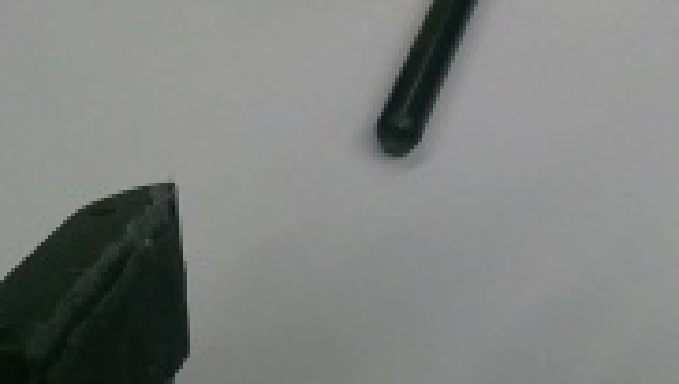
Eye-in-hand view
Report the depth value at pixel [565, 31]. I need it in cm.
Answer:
From the viewpoint of this photo, pixel [565, 31] is 23.2 cm away.
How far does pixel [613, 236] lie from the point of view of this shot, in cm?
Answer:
From the lens, pixel [613, 236] is about 18.9 cm away.
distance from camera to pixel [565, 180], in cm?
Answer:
Pixel [565, 180] is at a depth of 19.9 cm.
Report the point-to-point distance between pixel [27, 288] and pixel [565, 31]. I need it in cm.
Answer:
Pixel [565, 31] lies at a distance from pixel [27, 288] of about 19.0 cm.
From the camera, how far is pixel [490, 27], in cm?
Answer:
The camera depth at pixel [490, 27] is 23.3 cm.
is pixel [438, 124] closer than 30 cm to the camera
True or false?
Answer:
true
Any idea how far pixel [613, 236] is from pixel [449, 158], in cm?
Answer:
Between pixel [613, 236] and pixel [449, 158], the distance is 4.5 cm.
